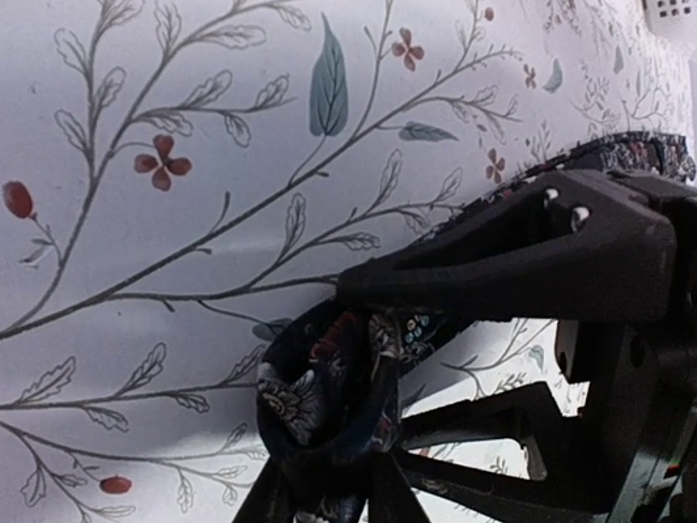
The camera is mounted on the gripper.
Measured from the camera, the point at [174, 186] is 9.4 cm away.
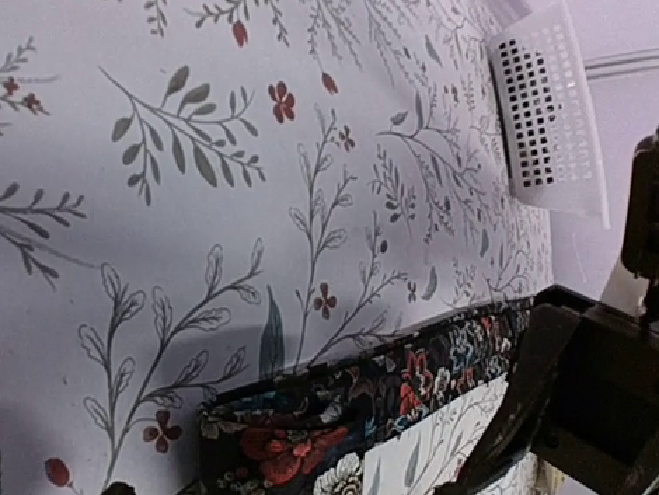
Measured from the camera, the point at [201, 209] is 13.9 cm away.
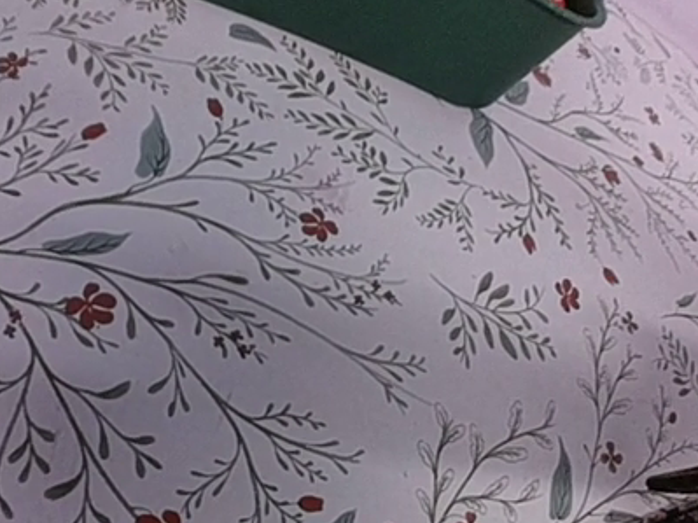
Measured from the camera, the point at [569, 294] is 27.3 cm away.
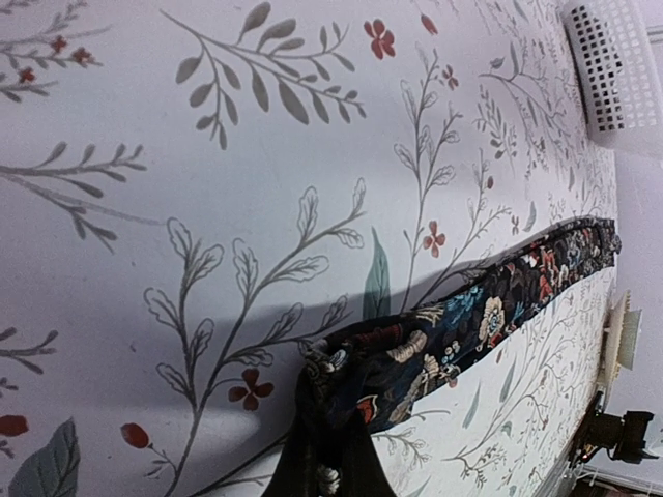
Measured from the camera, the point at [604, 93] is 30.4 cm away.
